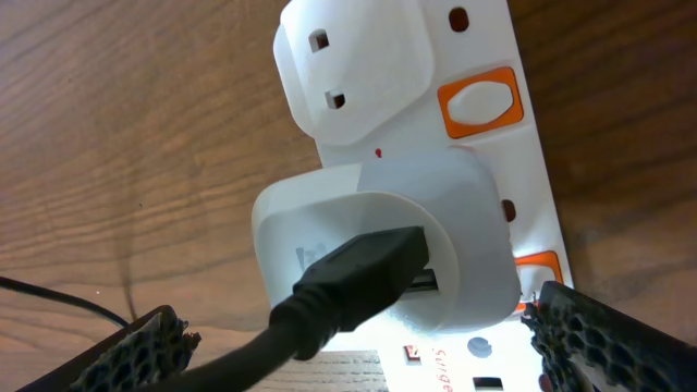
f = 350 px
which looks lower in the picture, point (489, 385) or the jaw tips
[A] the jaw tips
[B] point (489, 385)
[B]
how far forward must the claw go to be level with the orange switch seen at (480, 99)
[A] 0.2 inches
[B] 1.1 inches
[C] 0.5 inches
[B]
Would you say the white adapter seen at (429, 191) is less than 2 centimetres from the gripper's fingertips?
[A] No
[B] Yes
[A]
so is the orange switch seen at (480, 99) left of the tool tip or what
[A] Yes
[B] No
[B]
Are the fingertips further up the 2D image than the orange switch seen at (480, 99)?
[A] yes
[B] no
[B]
